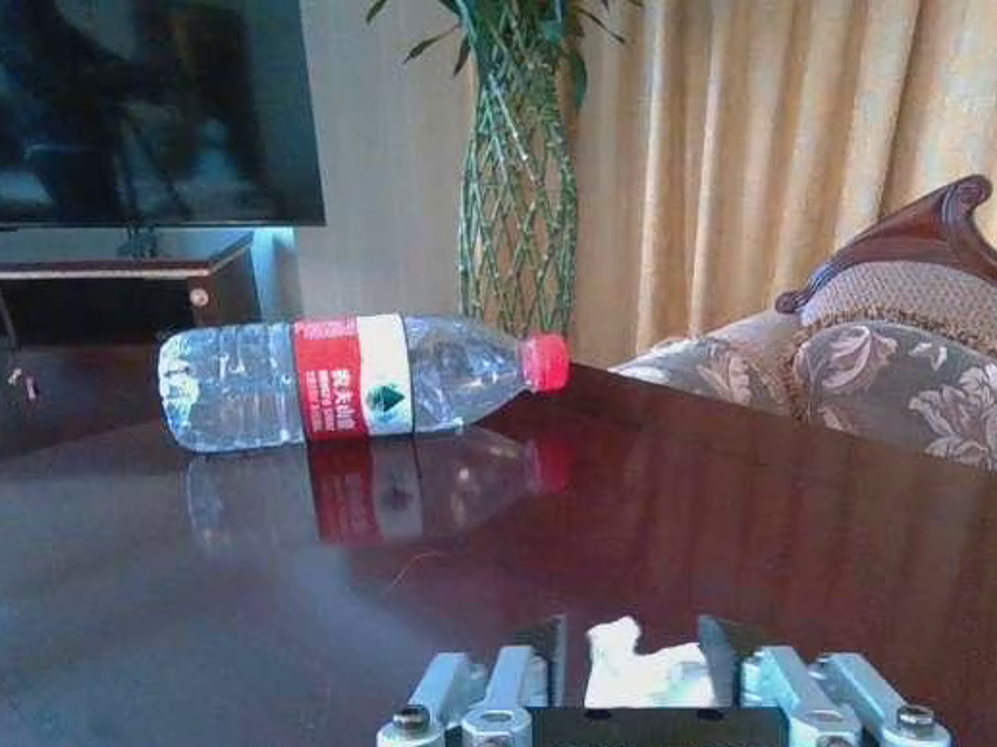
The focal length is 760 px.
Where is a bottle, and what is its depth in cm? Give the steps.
Location: (245, 387)
Edge pixels: (161, 394), (567, 360)
Apparent size = √((567 - 161)² + (394 - 360)²) = 407 px
True size ≈ 20.6 cm
Depth = focal length × true size / apparent size = 760 × 20.6 / 407 = 38.5 cm
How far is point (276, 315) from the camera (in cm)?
228.2
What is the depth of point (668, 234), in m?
2.36
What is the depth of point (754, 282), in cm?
227.9
